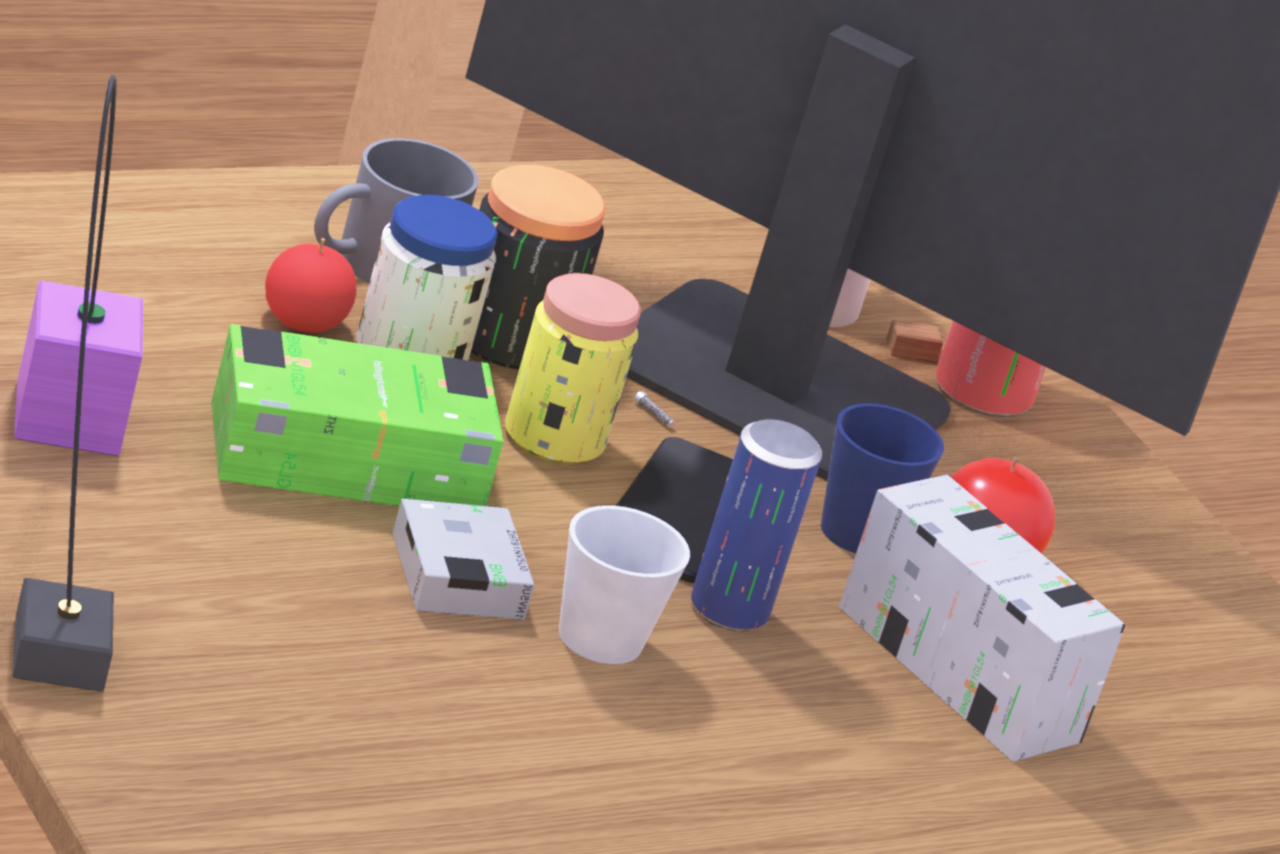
1. For the cup seen at <617, 581> and the block seen at <914, 340>, which is farther from the camera? Use a full sentence.
Between the cup seen at <617, 581> and the block seen at <914, 340>, the more distant from the lens is the block.
2. Tell me if the can seen at <756, 525> is nearer to the camera than 4.1 m.
Yes
3. What is the distance between the camera and the bolt seen at <653, 408>? Use a full sentence.
The distance from the camera to the bolt seen at <653, 408> is 3.1 m.
4. How far does the camera sit from point <681, 9>? Use a full sentence.
From the viewpoint of this photo, point <681, 9> is 3.1 m away.
5. Estimate the distance between the camera and point <237, 365>. Use a full sentence.
Seen from the camera, point <237, 365> lies at a depth of 2.9 m.
